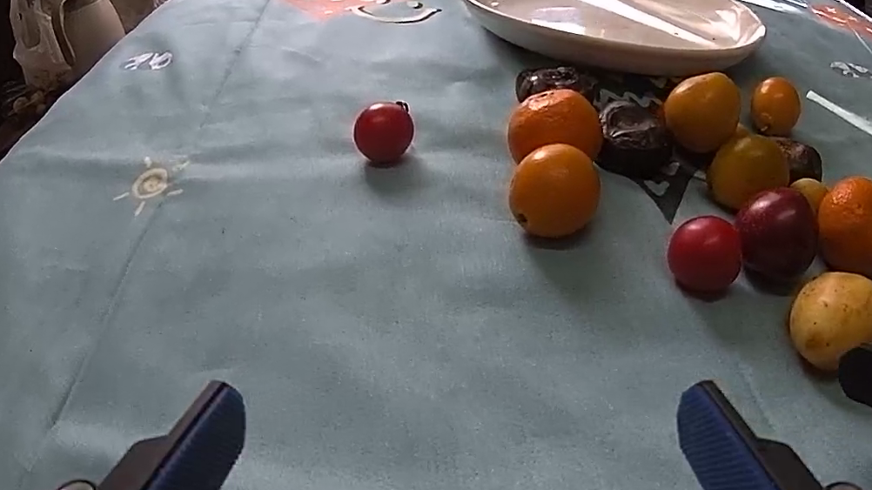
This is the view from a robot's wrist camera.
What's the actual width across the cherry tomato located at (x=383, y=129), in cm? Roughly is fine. ~3 centimetres.
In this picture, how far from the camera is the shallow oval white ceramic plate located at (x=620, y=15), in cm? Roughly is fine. ~43 centimetres.
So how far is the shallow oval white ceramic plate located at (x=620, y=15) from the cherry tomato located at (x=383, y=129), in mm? ~288 millimetres.
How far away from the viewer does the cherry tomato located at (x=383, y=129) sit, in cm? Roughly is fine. ~26 centimetres.
